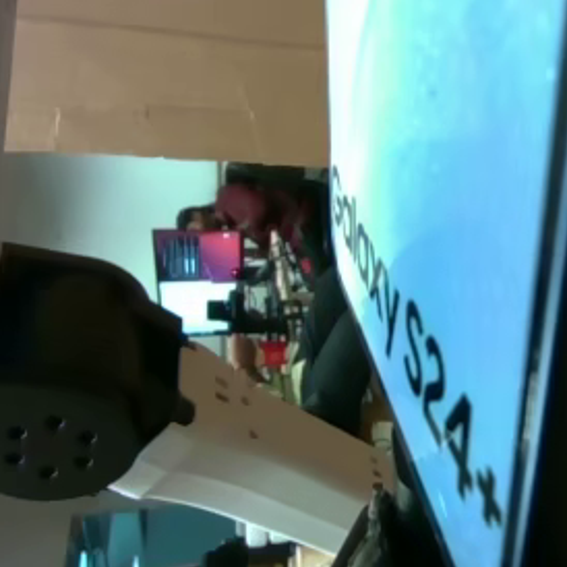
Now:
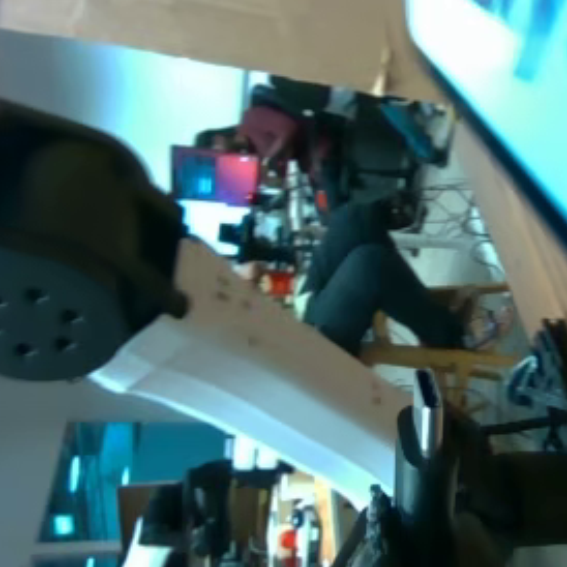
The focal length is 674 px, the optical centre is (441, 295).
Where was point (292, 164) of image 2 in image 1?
[274, 234]
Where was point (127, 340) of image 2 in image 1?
[139, 451]
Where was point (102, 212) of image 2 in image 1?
[107, 340]
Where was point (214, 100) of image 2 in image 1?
[190, 179]
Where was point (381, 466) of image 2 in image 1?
hidden
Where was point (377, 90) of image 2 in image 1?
hidden
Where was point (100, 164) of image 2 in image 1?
[99, 291]
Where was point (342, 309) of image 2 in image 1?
[337, 374]
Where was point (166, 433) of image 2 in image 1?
[174, 517]
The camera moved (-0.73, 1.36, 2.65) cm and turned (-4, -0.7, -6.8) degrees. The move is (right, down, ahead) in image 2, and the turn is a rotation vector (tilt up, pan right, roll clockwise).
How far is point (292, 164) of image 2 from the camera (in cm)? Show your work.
Match in image 1: (274, 234)
Lens distortion: small
Without the rotation = (274, 234) rotated by (4, 0.7, 6.8) degrees = (292, 167)
Disparity in y = 167 - 164 = 3 px, too small to triangulate
Depth: about 369.6 cm
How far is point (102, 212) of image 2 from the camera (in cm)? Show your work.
Match in image 1: (107, 340)
Lens distortion: small
Without the rotation = (107, 340) rotated by (4, 0.7, 6.8) degrees = (117, 254)
Disparity in y = 254 - 212 = 42 px
Pixels from centre = 254 - 295 = -41 px
Depth = (focal length * move down - pixels from centre * move ahead) / disparity = (674 * 1.36 - (-41) * 2.65) / 42 = (916.64 - (-108.65)) / 42 = 1025.29 / 42 = 24.4 cm
